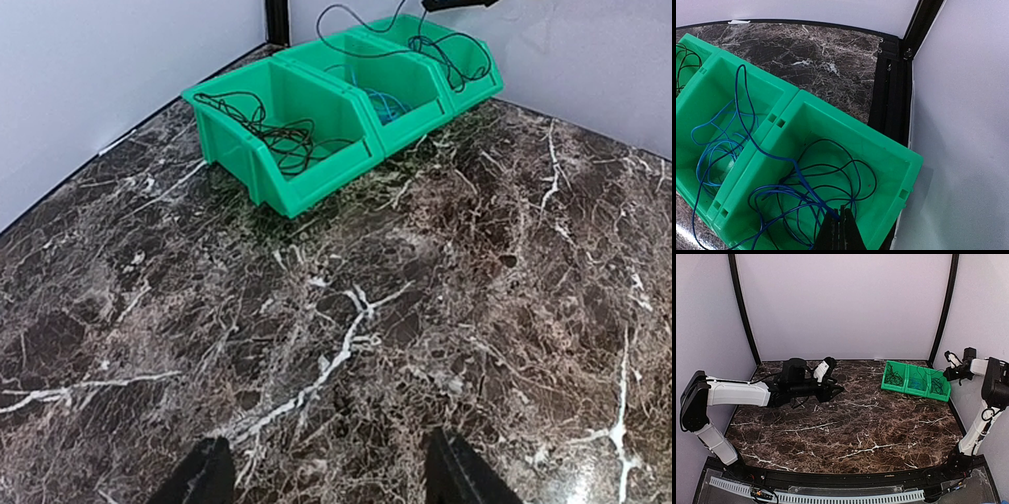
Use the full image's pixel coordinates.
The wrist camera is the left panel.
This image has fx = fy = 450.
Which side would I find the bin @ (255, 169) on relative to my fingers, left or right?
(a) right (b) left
(b)
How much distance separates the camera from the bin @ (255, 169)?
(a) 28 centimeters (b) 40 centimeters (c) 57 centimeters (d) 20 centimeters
(b)
